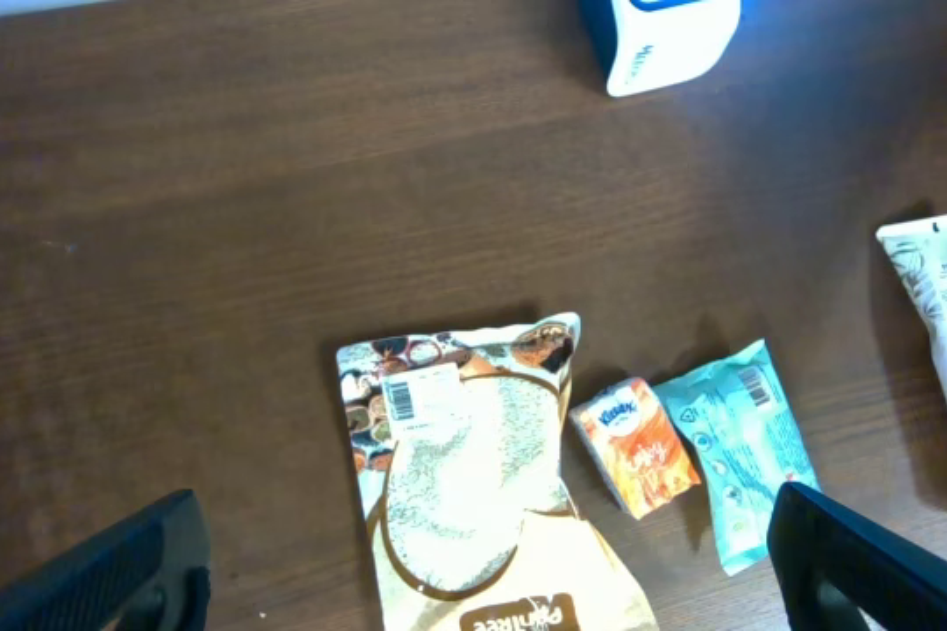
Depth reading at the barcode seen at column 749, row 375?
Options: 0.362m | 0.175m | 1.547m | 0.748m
0.362m
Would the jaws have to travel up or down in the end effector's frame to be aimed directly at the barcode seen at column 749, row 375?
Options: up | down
down
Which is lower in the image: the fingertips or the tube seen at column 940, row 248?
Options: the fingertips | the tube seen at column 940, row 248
the fingertips
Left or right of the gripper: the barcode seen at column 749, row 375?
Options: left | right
right
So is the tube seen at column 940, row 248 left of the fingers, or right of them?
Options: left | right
right
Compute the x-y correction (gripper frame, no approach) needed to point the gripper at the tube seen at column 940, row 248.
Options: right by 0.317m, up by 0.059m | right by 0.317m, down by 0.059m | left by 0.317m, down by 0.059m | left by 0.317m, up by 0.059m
right by 0.317m, down by 0.059m
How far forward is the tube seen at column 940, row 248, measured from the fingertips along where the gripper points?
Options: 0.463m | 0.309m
0.309m
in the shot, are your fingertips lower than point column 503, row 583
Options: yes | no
no
